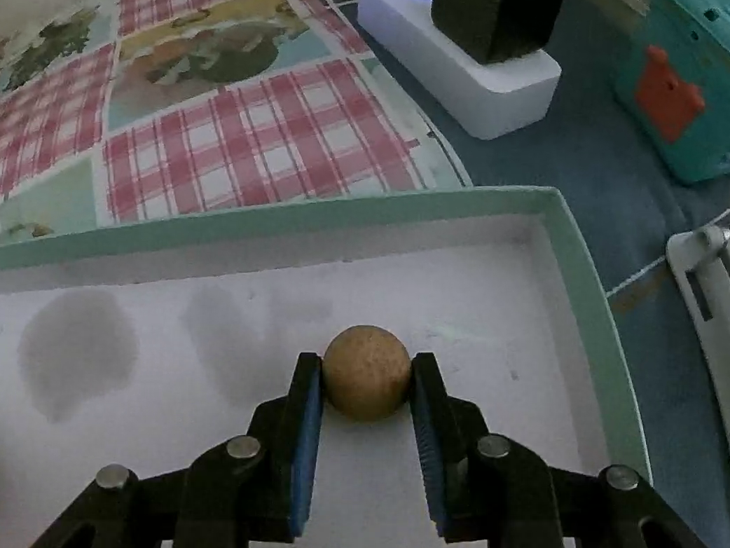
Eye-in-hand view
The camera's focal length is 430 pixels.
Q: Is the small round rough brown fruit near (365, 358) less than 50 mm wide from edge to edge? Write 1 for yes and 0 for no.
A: 1
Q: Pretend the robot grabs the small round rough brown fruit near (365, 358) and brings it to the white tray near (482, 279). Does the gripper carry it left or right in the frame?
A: right
